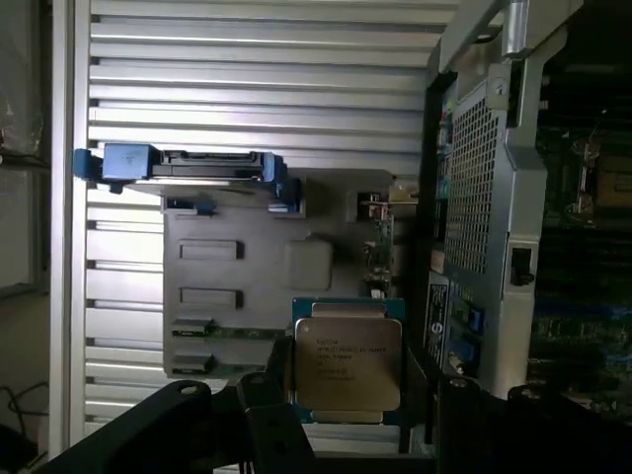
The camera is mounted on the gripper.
So how far is the cpu near [349, 355] from pixel [174, 236] (centimetres)?

28.2

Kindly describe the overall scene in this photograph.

A dark gripper at the bottom of the view holds a processor with a metallic top and a green edge. Behind it, a grey plate-like part with several raised sections and a blue and black component lie on a ribbed, silvery surface. On the right is an open metal chassis with a perforated panel and circuit boards inside.

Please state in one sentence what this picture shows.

The picture shows a square, metal-topped computer processor held between dark gripper fingers above a ribbed, silvery surface with computer hardware on it.

